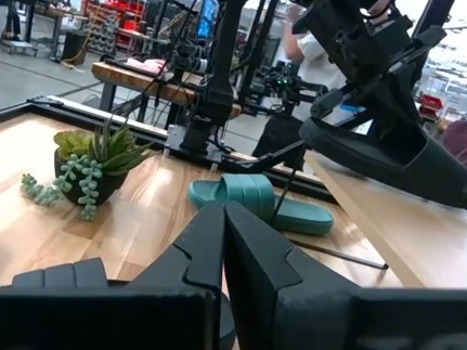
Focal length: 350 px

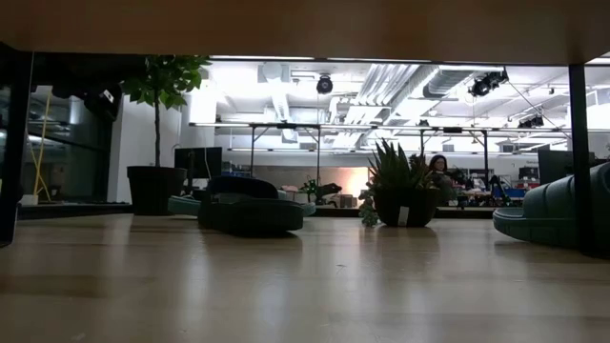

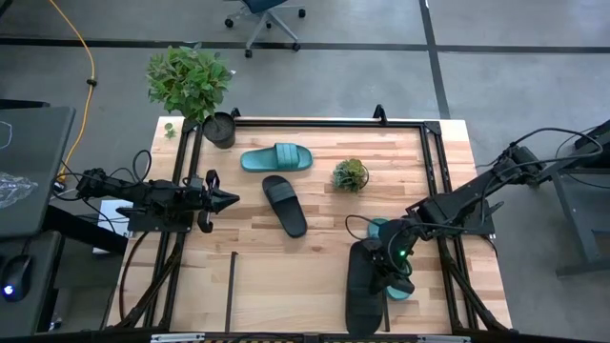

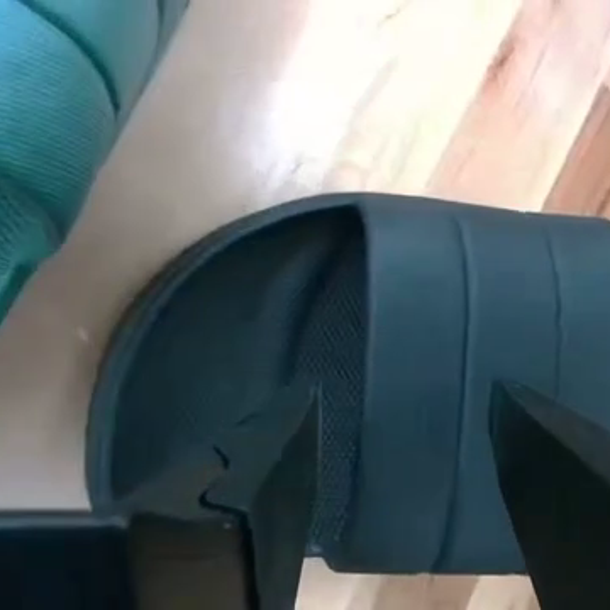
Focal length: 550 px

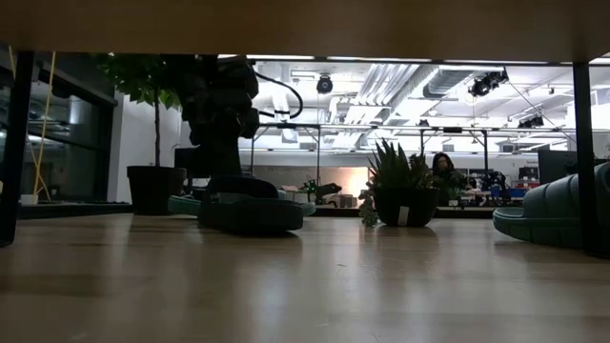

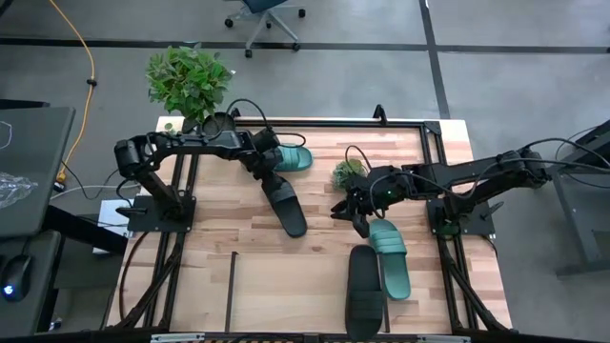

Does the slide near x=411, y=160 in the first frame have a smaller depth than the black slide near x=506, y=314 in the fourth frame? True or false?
False.
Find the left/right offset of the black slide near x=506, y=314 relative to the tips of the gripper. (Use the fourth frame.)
Right: 2.2 centimeters.
